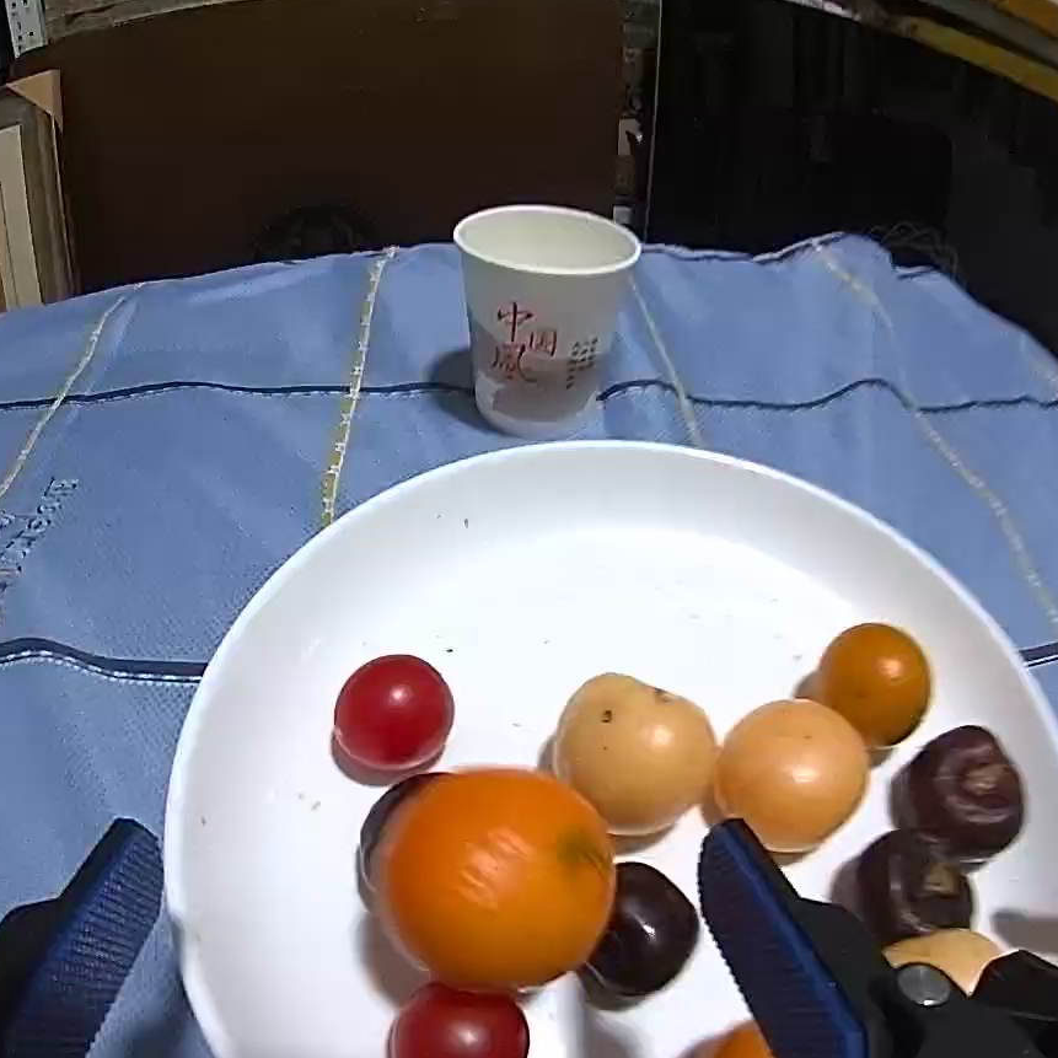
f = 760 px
Operator: Compared to 3 centimetres, is the orange @ (497, 865) wider? Answer in JSON.
Robot: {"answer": true}
Operator: camera to the paper cup distance pls
[cm] No need to be exact. Answer in JSON.
Robot: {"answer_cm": 24}
